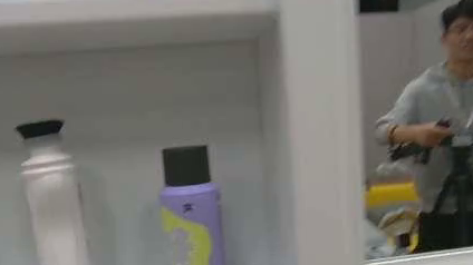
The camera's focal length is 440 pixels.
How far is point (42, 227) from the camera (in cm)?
31.0
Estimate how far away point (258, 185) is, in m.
0.40
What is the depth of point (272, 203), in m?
0.36
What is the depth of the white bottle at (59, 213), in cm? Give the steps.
Real size ≈ 3.4 cm
Edge pixels: (32, 219), (81, 210)
Size in the image = √((81 − 32)² + (219 − 210)²) = 50 px
Distance = focal length × real size / size in the image = 440 × 3.4 / 50 = 29.9 cm
